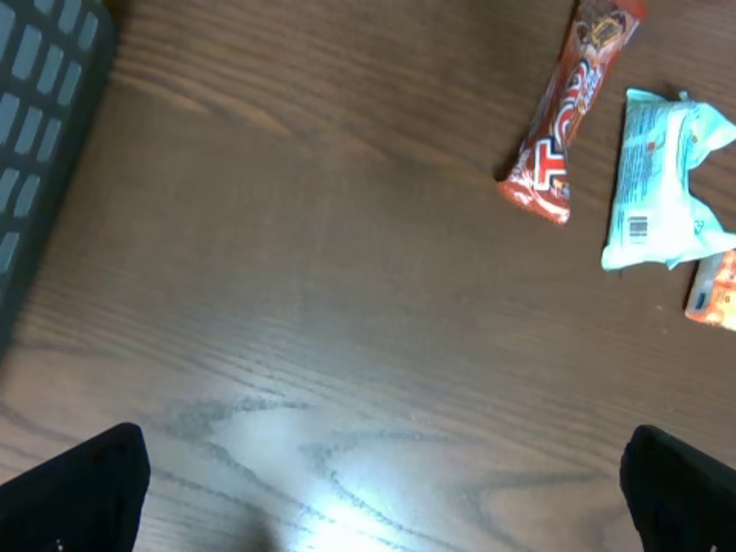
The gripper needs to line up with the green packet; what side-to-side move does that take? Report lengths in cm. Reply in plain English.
Estimate: 18.4 centimeters right.
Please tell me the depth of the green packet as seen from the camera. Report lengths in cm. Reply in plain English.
About 32.4 centimeters from the camera.
